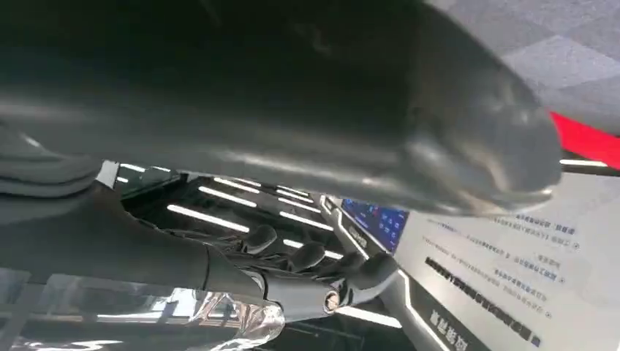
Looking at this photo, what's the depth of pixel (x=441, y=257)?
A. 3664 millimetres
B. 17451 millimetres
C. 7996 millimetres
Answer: A
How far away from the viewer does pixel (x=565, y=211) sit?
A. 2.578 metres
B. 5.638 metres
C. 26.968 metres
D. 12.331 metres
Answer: A
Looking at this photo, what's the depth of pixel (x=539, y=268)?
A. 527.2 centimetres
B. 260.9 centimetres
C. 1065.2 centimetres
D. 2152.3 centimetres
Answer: B
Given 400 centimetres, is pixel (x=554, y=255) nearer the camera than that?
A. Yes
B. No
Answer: A
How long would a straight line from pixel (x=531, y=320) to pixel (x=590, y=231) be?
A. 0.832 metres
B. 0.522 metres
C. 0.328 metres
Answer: A
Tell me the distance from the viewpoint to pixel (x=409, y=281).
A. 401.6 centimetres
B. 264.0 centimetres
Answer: A
